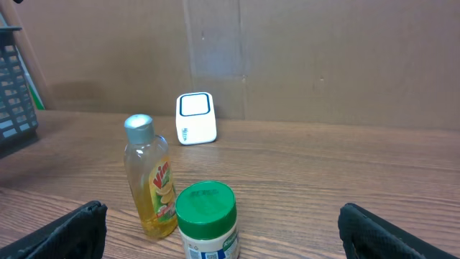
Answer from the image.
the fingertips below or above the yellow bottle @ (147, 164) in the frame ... Below.
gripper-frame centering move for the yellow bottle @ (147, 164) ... 9.3 centimetres to the left, 7.8 centimetres down.
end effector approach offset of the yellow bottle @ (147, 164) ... 15.4 centimetres.
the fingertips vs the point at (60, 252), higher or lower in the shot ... Higher.
